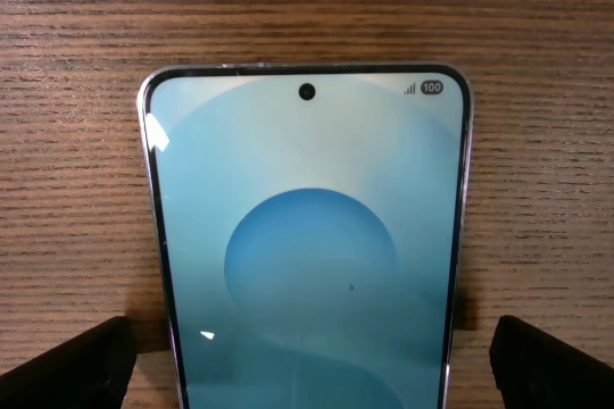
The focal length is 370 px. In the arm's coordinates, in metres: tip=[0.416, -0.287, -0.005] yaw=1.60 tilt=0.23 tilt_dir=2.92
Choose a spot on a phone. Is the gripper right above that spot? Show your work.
Phone: at (307, 157)
Spot straight below the gripper: (313, 336)
Offset right in the image ≈ -0.002 m
Offset up in the image ≈ 0.046 m
Image right, in the arm's axes = (cos(yaw), sin(yaw)) = (cos(1.60), sin(1.60)) = (-0.029, 1.000)
Image up, in the arm's axes = (-sin(yaw), cos(yaw)) = (-1.000, -0.029)
Move = offset right × image right + offset up × image up = -0.002 × (-0.029, 1.000) + 0.046 × (-1.000, -0.029) = (-0.046, -0.003) m
New position = tip + move = (0.416, -0.287) + (-0.046, -0.003) = (0.370, -0.290) m
Length of the move = √((-0.046)² + (-0.003)²) = 0.046 m
Lined up (within 0.02 m)? 0.046 ≥ 0.02, so no
